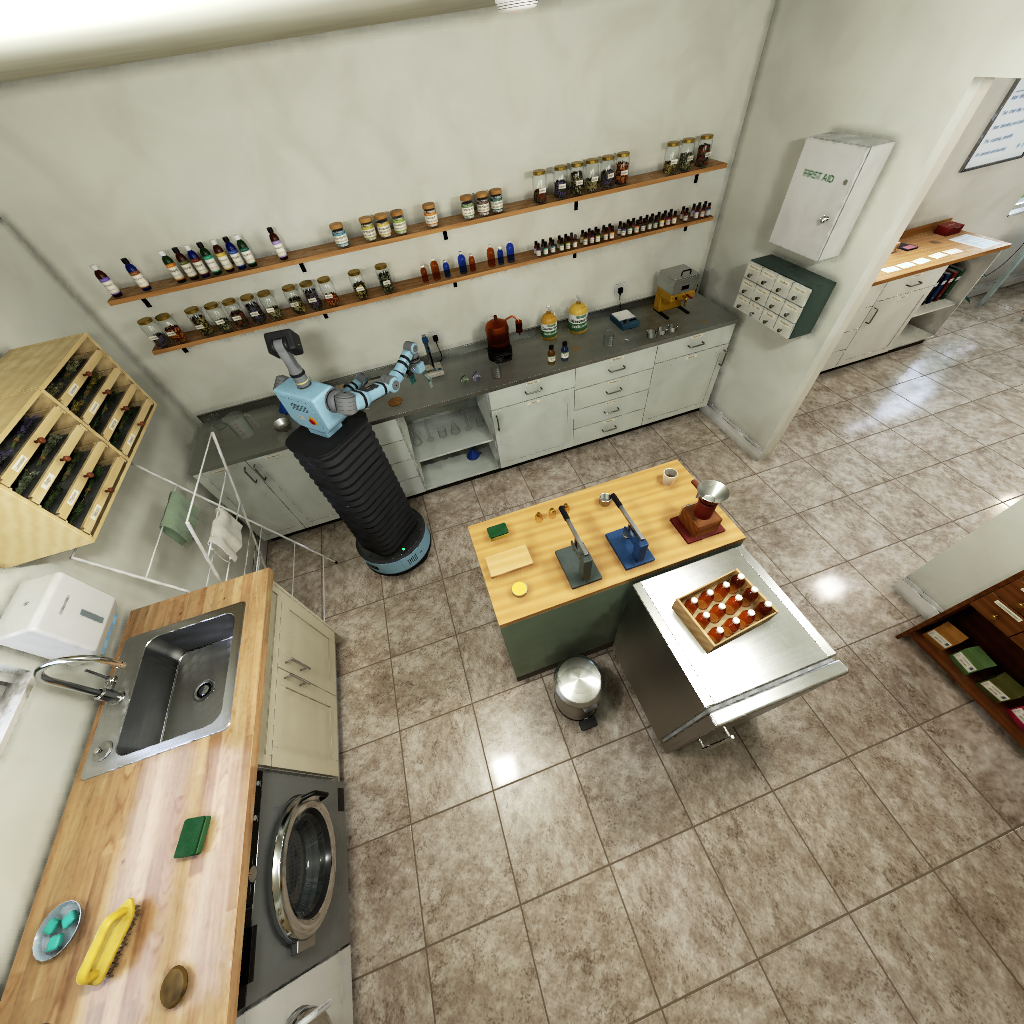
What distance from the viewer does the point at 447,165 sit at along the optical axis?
209.7 centimetres

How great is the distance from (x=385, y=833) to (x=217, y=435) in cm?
259.5

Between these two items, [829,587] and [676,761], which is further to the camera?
[829,587]

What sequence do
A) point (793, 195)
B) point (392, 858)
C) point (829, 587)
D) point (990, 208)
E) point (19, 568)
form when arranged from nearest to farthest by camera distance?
point (19, 568) < point (392, 858) < point (793, 195) < point (829, 587) < point (990, 208)

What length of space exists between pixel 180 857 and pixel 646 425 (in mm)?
3710

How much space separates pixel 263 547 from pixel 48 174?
2216 millimetres

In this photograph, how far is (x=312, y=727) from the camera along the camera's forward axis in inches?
72.52

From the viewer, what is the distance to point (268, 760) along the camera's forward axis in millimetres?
1466

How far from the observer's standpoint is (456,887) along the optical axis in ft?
5.702

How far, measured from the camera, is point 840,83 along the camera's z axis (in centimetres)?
187.3

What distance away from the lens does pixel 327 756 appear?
1890 millimetres

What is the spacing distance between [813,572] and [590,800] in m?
1.976

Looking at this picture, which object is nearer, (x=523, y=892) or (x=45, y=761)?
(x=45, y=761)

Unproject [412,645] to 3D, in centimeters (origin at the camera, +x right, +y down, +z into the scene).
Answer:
(-63.9, 85.7, 245.2)

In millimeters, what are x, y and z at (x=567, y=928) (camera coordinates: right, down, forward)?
(236, 1774, 1626)

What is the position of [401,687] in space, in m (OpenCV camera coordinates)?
(-0.665, 1.057, 2.299)

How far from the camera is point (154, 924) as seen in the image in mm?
1091

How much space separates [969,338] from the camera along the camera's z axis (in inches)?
150.23

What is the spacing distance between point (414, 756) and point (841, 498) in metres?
3.364

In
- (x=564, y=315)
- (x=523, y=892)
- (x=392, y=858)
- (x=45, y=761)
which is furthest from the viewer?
(x=564, y=315)

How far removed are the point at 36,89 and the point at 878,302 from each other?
5182mm

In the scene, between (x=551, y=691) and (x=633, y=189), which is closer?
(x=551, y=691)

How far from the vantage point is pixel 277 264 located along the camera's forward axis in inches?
80.61
